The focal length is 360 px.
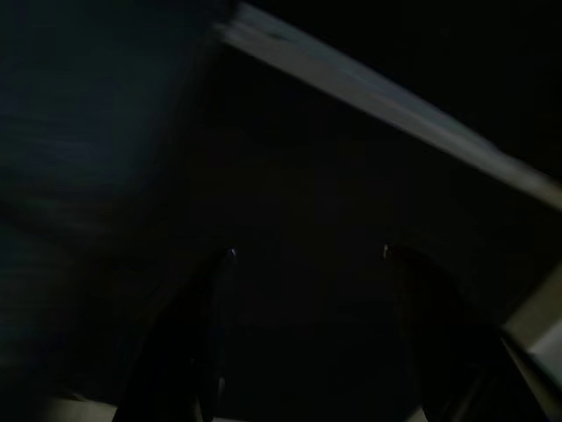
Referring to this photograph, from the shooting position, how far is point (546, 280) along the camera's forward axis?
787mm

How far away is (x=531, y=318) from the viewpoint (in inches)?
31.73

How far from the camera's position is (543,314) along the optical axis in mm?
808

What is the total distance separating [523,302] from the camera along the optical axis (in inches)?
31.28

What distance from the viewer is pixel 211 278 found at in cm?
9.0
